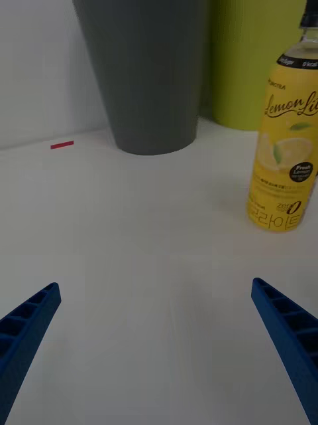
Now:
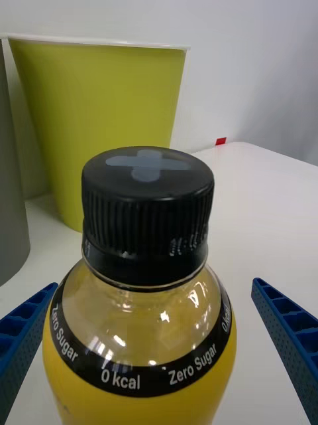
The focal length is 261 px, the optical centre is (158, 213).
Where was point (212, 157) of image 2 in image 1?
out of view
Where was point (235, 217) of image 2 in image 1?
out of view
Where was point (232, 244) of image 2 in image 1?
out of view
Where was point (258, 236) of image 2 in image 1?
out of view
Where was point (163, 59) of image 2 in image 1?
out of view
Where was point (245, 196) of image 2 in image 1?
out of view
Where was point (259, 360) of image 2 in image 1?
out of view
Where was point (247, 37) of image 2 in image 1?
out of view
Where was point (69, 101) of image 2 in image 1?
[246, 16]
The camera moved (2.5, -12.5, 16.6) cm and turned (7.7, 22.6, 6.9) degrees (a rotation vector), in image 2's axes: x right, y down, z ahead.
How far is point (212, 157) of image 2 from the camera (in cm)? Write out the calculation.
Match in image 1: out of view, so can't triangulate
Depth ≈ 63.7 cm
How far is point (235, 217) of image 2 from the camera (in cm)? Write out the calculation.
Match in image 1: out of view, so can't triangulate
Depth ≈ 41.5 cm
